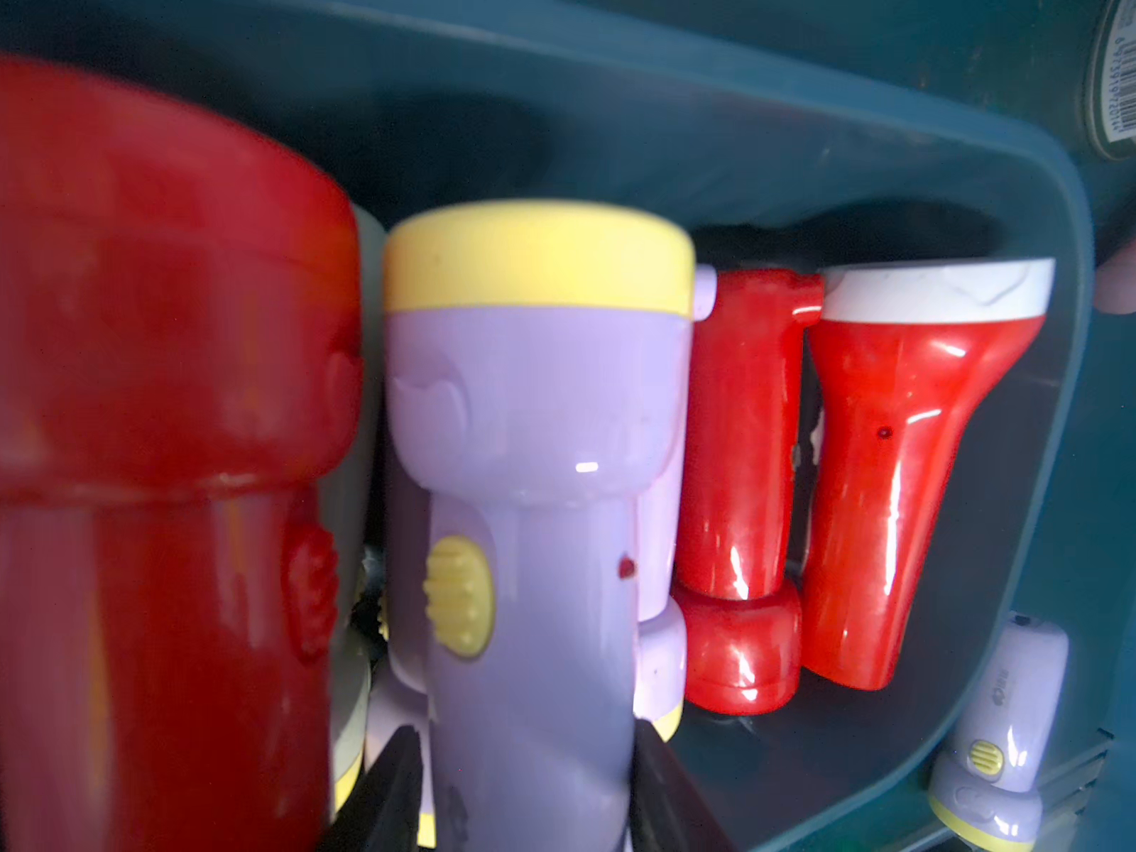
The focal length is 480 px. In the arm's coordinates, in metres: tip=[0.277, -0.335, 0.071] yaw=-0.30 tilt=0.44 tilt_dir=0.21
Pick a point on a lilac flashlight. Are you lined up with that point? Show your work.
Lilac flashlight: pixel (534, 444)
Spot straight below the gripper: (523, 719)
Gap right in the image ≈ -0.006 m, after correcting for the viewing angle (in raw pixels, the point is right of the landing spot)
Gap up in the image ≈ 0.058 m
Image right, in the arm's axes = (cos(yaw), sin(yaw)) = (cos(-0.30), sin(-0.30)) = (0.955, -0.296)
Image up, in the arm's axes = (-sin(yaw), cos(yaw)) = (0.296, 0.955)
Move = gap right · image right + gap up · image up = -0.006 · (0.955, -0.296) + 0.058 · (0.296, 0.955) = (0.011, 0.057) m
Goal = tip + move = (0.277, -0.335) + (0.011, 0.057) = (0.288, -0.278) m
Distance to move = √(0.011² + 0.057²) = 0.058 m
Lined up (within 0.02 m)? 0.058 ≥ 0.02, so no
